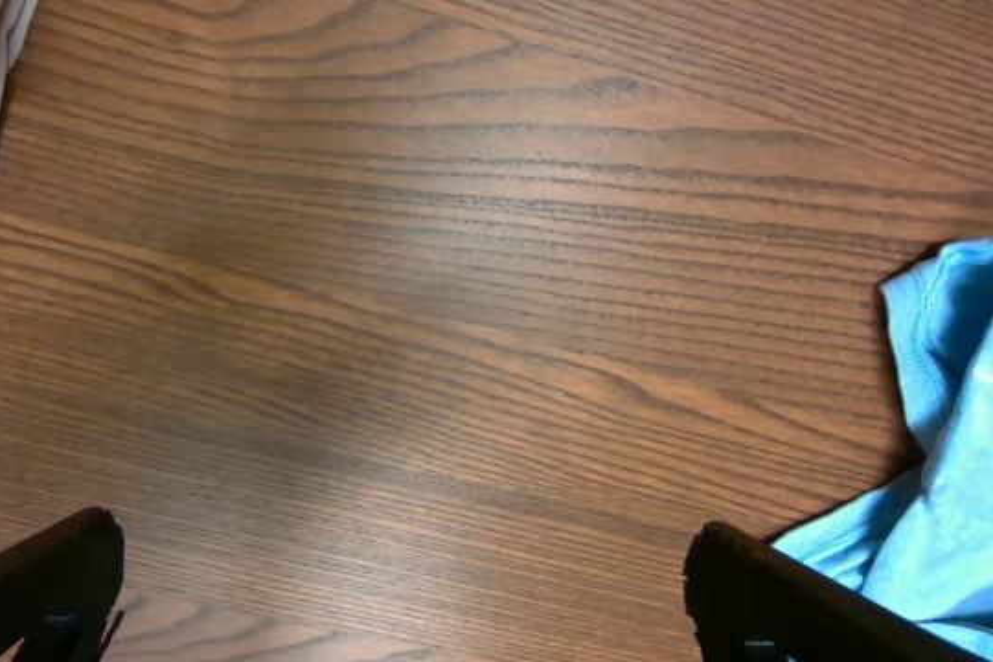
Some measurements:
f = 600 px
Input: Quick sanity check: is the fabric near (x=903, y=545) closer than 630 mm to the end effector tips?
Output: yes
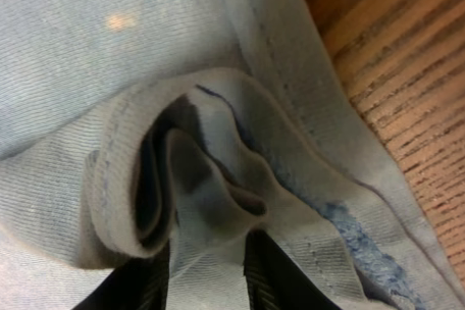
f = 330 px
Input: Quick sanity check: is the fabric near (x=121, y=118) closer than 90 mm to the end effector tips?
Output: yes
